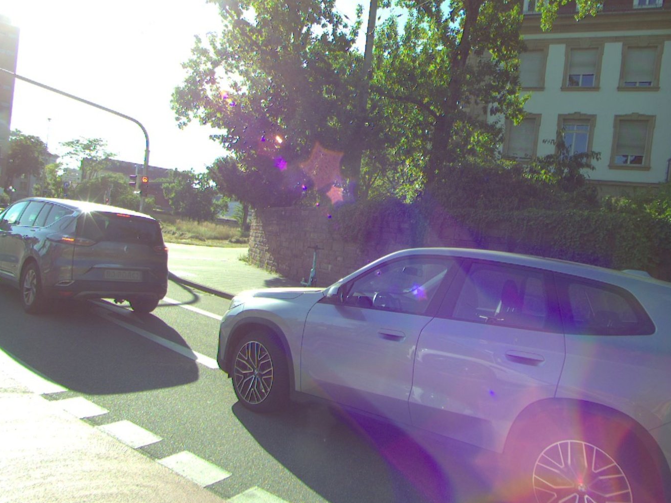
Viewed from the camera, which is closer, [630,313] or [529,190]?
[630,313]

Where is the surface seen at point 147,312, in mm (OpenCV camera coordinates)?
(-3124, 974, 8403)

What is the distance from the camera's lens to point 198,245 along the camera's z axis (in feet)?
104

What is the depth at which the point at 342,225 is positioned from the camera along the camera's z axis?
14.2m

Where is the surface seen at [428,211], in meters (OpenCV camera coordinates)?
(2.23, -0.93, 11.78)

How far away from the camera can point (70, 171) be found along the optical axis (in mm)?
52788

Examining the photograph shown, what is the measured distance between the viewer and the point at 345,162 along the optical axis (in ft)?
48.3

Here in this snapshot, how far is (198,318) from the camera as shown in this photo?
882 centimetres

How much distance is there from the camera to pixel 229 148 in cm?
1834

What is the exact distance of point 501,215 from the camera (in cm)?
1045

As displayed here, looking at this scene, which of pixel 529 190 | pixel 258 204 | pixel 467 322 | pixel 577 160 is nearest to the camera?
pixel 467 322

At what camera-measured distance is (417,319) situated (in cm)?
351

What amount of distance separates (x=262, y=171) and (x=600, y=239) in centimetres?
1310

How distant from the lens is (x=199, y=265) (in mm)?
19134

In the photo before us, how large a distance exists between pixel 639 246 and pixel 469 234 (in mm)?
3410

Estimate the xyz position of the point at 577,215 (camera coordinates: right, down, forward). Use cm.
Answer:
(468, -68, 942)

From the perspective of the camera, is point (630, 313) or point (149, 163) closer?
point (630, 313)

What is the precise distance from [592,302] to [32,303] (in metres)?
7.14

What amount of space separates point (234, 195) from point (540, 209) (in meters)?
13.8

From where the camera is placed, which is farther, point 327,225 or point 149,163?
point 149,163

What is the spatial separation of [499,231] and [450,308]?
7651 millimetres

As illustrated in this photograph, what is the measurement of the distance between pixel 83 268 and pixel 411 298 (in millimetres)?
4639

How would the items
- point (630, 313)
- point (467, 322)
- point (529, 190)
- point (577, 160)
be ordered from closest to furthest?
point (630, 313), point (467, 322), point (529, 190), point (577, 160)
